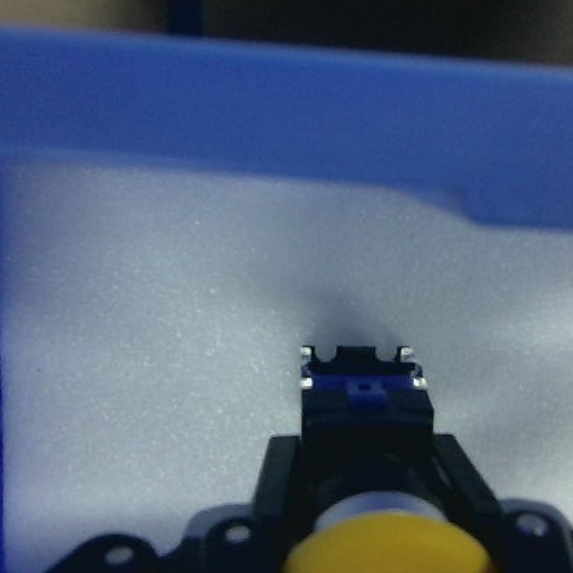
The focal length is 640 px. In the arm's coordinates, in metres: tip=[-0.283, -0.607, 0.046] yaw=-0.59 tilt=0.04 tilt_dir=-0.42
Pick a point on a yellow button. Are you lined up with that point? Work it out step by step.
Yellow button: at (386, 548)
Spot straight below the gripper: (353, 440)
Offset right in the image ≈ -0.002 m
Offset up in the image ≈ 0.014 m (as if seen from straight overhead; perspective puts the point's pixel below the landing spot)
Image right, in the arm's axes = (cos(yaw), sin(yaw)) = (cos(-0.59), sin(-0.59)) = (0.831, -0.556)
Image up, in the arm's axes = (-sin(yaw), cos(yaw)) = (0.556, 0.831)
Move = offset right * image right + offset up * image up = -0.002 * (0.831, -0.556) + 0.014 * (0.556, 0.831) = (0.006, 0.013) m
Target = tip + move = (-0.283, -0.607) + (0.006, 0.013) = (-0.277, -0.594) m
Length of the move = sqrt(0.006^2 + 0.013^2) = 0.014 m
Lined up (within 0.02 m)? 0.014 < 0.02, so yes
